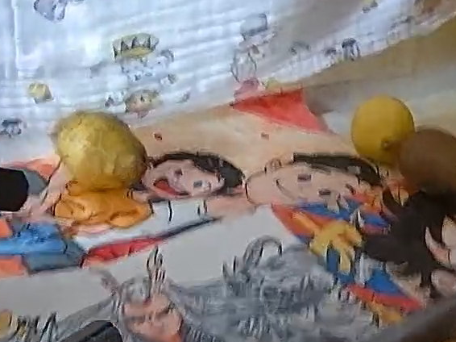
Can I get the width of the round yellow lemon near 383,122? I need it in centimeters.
4.7 cm

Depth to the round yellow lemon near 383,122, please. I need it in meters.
0.481 m

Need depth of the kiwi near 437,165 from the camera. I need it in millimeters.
443 mm

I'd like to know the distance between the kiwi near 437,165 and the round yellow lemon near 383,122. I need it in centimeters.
6.4 cm

